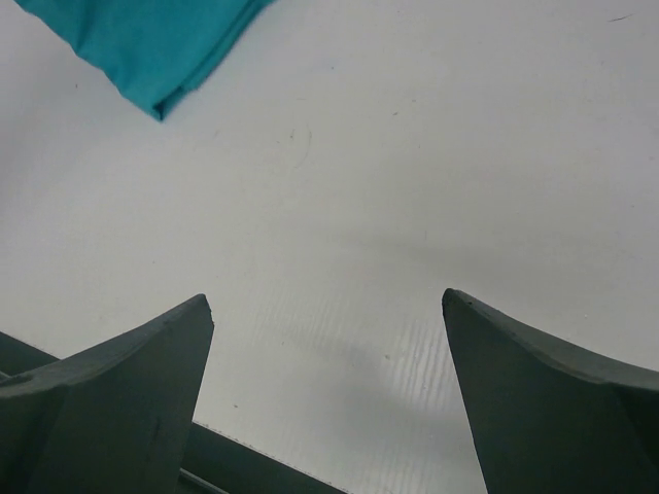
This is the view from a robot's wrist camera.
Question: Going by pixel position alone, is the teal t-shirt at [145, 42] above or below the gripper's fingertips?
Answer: Above

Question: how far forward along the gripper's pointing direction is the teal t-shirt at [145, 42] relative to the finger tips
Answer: 313 mm

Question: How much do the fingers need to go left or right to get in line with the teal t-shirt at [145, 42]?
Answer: Left 174 mm

